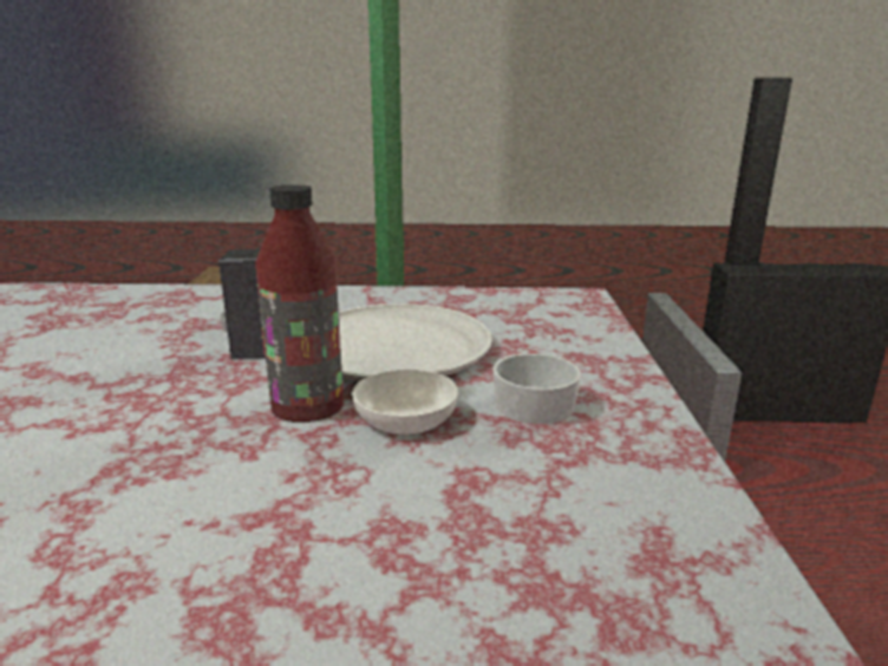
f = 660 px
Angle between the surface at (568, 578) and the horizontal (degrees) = 0 degrees
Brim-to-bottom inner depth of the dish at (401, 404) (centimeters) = 2.0cm
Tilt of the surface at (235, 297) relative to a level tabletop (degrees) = 90 degrees
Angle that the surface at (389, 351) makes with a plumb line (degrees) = 90 degrees
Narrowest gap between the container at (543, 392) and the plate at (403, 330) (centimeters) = 4.1cm
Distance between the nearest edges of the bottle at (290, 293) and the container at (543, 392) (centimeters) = 12.2cm
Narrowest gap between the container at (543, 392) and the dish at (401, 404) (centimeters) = 3.2cm
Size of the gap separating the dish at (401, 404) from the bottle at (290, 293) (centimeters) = 1.4cm
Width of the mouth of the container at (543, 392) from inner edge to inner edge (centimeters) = 6.5cm
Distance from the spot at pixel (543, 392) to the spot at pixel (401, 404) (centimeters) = 11.6cm
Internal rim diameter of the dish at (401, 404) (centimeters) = 7.8cm
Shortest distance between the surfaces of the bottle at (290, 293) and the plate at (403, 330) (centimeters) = 1.0cm
